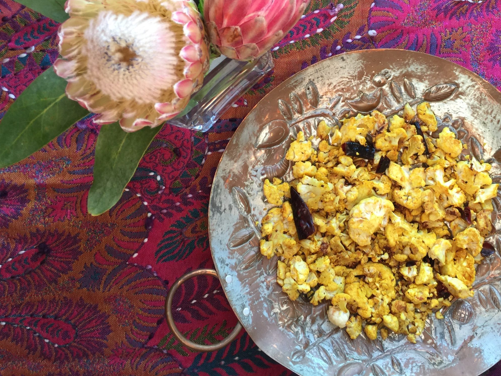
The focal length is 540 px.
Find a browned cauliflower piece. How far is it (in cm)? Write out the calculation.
Location: (368, 218)
Endpoints: (352, 239), (383, 199)
Size in pixels = √((383 − 352)² + (239 − 199)²) = 51 px
Physical size ≈ 4.2 cm
Depth = focal length × physical size ÷ size in pixels = 540 × 4.2 ÷ 51 = 44.5 cm
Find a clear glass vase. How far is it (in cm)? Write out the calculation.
Location: (223, 89)
Endpoints: (181, 126), (269, 52)
Size in pixels = √((269 − 181)² + (126 − 52)²) = 115 px
Physical size ≈ 9.5 cm
Depth = focal length × physical size ÷ size in pixels = 540 × 9.5 ÷ 115 = 44.6 cm
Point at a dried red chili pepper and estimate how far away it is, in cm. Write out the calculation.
Location: (301, 216)
Endpoints: (292, 187), (308, 237)
Size in pixels = √((308 − 292)² + (237 − 187)²) = 52 px
Physical size ≈ 4.4 cm
Depth = focal length × physical size ÷ size in pixels = 540 × 4.4 ÷ 52 = 45.7 cm
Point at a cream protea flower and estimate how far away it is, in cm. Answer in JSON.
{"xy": [132, 50], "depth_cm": 27.7}
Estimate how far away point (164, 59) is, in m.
0.284
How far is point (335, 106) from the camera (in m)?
0.473
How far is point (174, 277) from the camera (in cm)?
49.0
